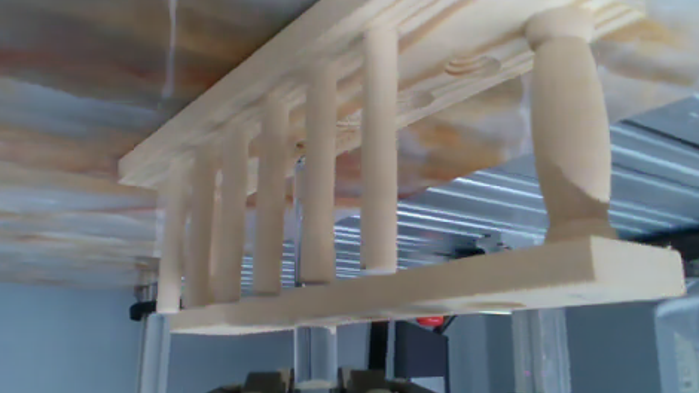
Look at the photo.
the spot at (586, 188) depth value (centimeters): 16.4
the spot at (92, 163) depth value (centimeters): 33.2
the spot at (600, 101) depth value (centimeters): 17.4
